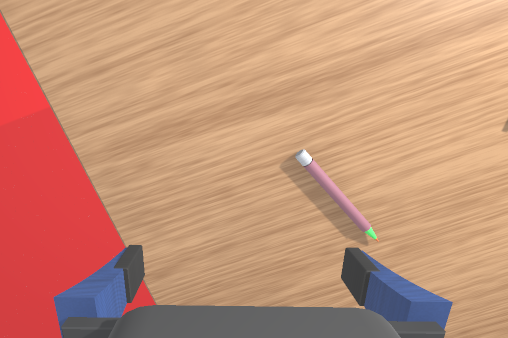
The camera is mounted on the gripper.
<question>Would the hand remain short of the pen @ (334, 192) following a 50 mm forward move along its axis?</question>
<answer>yes</answer>
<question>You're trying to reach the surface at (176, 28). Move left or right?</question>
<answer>I'd say left.</answer>
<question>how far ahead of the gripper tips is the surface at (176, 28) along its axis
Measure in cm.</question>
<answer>That'd be 7.9 cm.</answer>
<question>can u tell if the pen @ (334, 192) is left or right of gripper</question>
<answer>The pen @ (334, 192)? right.</answer>
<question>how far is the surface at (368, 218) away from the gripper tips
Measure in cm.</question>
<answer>Around 14.3 cm, I'd say.</answer>
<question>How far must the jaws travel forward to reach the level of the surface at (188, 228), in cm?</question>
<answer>8.4 cm forward.</answer>
